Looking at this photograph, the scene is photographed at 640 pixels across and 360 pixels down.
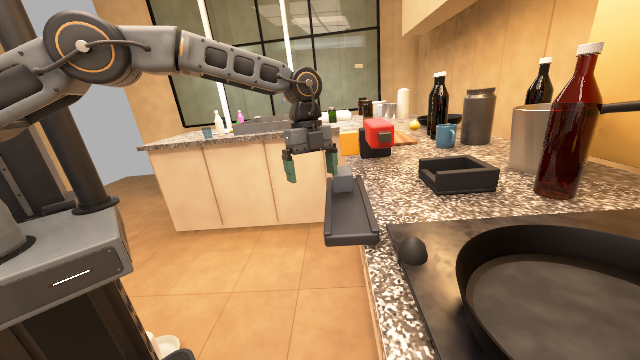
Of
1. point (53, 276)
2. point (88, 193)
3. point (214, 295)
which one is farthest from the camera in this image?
point (214, 295)

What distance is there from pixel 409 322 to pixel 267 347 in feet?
3.91

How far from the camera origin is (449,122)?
52.38 inches

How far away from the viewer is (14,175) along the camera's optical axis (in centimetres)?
51.9

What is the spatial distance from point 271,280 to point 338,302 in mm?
498

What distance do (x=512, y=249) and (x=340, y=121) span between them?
2.01m

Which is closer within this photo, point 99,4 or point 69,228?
point 69,228

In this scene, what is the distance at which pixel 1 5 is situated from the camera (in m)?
0.42

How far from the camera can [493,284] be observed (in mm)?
297

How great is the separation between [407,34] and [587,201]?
2.25m

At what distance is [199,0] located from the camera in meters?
2.32

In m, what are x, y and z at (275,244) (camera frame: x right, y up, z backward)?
(-0.380, -0.551, -2.028)

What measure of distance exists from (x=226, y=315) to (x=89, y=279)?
3.881 ft

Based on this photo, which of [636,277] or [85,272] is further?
[85,272]

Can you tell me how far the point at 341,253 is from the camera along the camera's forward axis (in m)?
1.82

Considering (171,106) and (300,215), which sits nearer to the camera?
(300,215)

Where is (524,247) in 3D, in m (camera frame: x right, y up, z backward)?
(0.295, -0.097, -0.343)

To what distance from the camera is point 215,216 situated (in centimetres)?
230.0

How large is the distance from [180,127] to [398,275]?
3438 millimetres

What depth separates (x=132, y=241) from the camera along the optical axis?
232.6cm

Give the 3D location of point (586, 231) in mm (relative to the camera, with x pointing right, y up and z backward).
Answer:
(357, -69, -318)

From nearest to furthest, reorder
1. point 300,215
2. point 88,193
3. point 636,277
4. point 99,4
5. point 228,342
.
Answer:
point 636,277, point 88,193, point 228,342, point 300,215, point 99,4

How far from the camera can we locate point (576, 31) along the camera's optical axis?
0.95m
